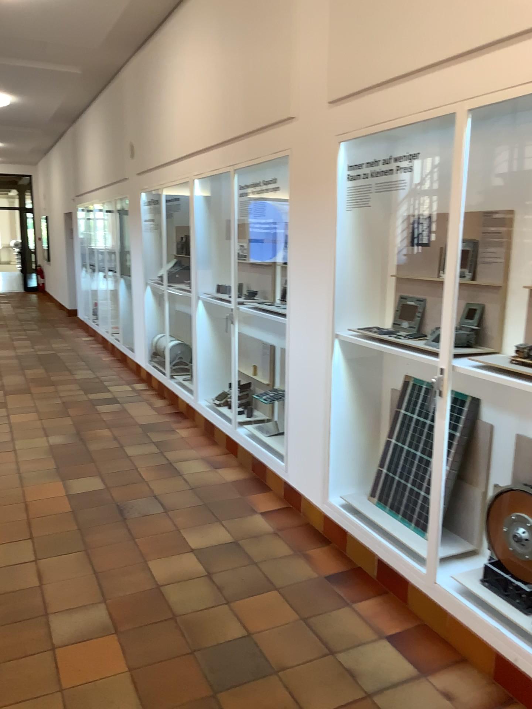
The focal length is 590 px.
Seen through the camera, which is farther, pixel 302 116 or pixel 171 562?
pixel 302 116

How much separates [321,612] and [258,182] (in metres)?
3.15

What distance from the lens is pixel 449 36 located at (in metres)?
2.20

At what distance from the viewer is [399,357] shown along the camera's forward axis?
279 cm

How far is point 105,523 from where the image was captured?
337 centimetres

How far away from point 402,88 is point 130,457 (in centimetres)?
313

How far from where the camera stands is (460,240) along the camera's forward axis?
2607mm

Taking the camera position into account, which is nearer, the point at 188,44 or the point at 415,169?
the point at 415,169

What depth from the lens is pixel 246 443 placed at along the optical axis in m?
4.30

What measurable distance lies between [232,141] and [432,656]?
3.31 meters

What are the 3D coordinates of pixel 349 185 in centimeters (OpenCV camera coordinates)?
(45, -86, 315)

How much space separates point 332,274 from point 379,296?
0.31 m

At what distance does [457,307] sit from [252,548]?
1.65 m

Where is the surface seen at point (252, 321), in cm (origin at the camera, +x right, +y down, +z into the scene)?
(-9, -18, 419)

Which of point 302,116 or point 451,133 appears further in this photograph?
point 302,116

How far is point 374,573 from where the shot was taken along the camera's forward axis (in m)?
2.88

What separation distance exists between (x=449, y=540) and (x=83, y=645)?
5.59 ft

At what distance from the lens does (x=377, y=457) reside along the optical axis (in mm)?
3352

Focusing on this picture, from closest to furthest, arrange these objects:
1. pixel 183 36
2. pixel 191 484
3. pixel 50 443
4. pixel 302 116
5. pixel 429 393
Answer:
pixel 429 393, pixel 302 116, pixel 191 484, pixel 50 443, pixel 183 36

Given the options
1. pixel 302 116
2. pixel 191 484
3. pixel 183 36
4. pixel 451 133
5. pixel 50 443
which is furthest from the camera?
pixel 183 36

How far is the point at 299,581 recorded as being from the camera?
2.85 metres

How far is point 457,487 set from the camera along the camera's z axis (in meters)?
2.82

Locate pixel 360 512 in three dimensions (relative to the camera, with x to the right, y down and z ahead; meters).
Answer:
(0.51, 0.89, 3.16)
